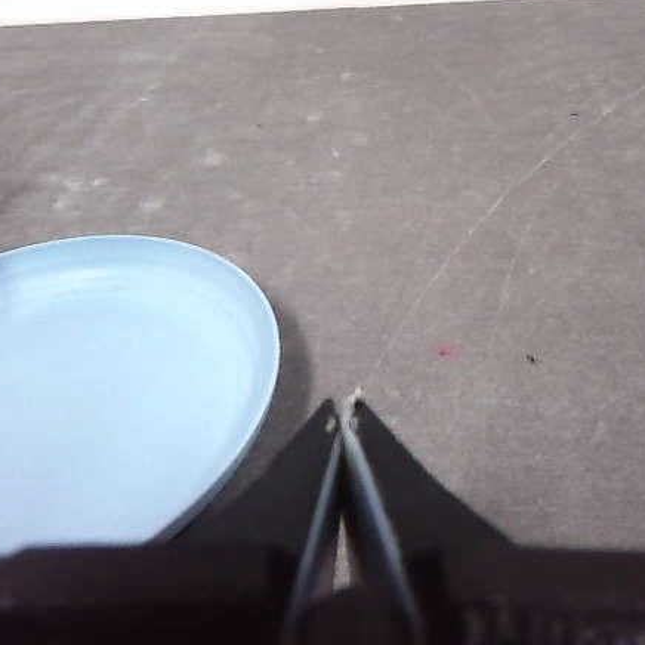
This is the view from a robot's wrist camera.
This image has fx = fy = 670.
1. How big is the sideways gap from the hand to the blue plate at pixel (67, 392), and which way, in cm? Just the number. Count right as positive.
-11.9
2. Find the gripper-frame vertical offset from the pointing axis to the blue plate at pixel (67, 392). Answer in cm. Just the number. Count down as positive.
7.4
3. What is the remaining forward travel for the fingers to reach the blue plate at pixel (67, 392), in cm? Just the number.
13.8
